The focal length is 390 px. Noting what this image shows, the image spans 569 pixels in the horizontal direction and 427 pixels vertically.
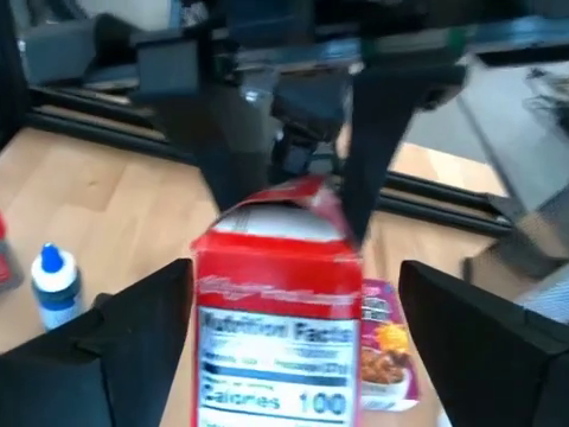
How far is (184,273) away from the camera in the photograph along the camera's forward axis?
0.10 meters

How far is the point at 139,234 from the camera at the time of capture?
42.1 centimetres

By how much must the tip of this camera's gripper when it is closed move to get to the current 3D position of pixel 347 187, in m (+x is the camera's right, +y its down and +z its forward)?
(0.015, -0.026, 0.012)

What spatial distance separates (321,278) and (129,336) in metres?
0.04

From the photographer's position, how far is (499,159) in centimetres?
259.4

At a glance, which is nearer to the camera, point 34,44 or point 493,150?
point 34,44

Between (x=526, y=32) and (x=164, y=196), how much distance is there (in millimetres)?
419

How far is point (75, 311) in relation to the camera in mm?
298

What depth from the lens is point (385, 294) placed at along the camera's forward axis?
0.41m

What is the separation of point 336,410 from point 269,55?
105mm

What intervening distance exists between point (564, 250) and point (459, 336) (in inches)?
14.78

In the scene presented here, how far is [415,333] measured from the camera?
0.10m

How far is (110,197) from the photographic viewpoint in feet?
1.45

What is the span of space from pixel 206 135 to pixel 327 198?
48 mm

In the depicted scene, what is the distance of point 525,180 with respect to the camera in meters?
2.50

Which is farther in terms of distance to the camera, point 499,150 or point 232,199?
point 499,150

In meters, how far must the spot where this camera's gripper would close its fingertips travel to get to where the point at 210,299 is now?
0.03

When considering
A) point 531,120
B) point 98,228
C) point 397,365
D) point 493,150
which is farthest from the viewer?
point 531,120

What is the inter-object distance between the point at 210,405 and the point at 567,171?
331.1 cm

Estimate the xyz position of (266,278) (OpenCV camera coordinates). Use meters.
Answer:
(-0.004, 0.014, 0.084)

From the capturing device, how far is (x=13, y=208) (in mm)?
396

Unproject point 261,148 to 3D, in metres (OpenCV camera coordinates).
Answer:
(-0.010, -0.027, 0.159)

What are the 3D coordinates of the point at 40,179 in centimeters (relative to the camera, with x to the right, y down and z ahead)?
(-28.2, -3.9, 43.0)

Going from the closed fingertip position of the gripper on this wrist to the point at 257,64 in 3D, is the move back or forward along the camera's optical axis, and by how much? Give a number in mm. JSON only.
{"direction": "forward", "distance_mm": 21}

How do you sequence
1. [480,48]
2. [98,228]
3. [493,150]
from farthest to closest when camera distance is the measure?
1. [493,150]
2. [98,228]
3. [480,48]

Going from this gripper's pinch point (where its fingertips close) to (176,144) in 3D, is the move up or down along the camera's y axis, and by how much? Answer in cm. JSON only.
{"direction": "up", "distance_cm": 4.2}

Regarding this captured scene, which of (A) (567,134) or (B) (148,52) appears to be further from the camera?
(A) (567,134)
